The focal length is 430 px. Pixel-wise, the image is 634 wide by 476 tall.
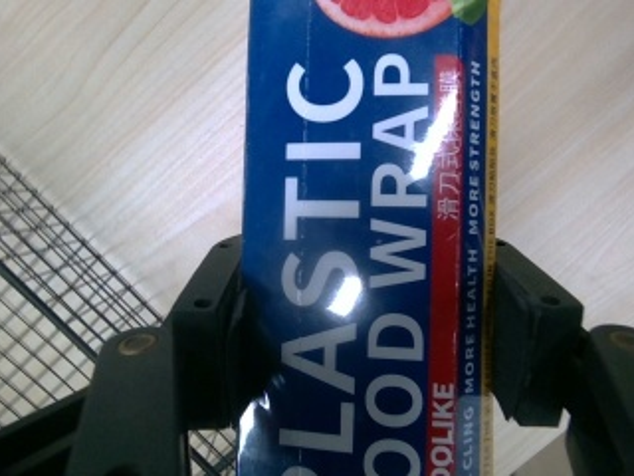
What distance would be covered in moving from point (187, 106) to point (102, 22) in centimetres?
6.6

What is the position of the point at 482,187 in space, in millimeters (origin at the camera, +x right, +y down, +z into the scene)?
(31, -9, 79)

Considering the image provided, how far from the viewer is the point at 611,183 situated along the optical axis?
25.8 cm

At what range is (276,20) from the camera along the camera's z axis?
3.28 inches

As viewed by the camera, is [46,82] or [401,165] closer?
[401,165]

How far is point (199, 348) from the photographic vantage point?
0.236 ft

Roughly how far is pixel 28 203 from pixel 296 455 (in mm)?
252

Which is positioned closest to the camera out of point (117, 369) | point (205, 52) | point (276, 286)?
point (117, 369)

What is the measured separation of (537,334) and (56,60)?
282 millimetres

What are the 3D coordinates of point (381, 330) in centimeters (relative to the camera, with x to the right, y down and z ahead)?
(1.2, 1.7, 7.9)

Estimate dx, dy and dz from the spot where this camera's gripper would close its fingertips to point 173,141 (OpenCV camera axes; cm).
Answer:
(-9.4, -6.4, 13.9)

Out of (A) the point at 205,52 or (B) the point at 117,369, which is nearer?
(B) the point at 117,369

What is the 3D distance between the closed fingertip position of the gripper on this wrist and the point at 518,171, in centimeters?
18.7

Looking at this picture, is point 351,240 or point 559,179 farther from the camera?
point 559,179

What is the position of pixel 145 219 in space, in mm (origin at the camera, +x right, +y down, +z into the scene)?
(-104, -11, 259)

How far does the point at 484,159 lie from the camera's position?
0.261ft

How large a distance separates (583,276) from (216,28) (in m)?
0.266

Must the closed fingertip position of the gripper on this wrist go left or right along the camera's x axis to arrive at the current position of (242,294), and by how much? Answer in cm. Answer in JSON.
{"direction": "left", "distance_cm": 2.4}

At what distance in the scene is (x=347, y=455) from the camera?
0.079 m

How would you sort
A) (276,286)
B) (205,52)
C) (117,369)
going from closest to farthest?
1. (117,369)
2. (276,286)
3. (205,52)

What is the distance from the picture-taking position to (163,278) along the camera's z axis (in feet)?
0.869

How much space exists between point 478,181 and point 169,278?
0.224 meters

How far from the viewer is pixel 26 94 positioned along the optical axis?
24.8 cm

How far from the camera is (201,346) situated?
0.072 m

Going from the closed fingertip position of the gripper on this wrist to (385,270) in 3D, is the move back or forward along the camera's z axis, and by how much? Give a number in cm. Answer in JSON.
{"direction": "back", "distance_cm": 3.4}

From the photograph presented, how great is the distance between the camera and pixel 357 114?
0.266 feet

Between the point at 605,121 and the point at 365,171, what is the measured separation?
0.797 ft
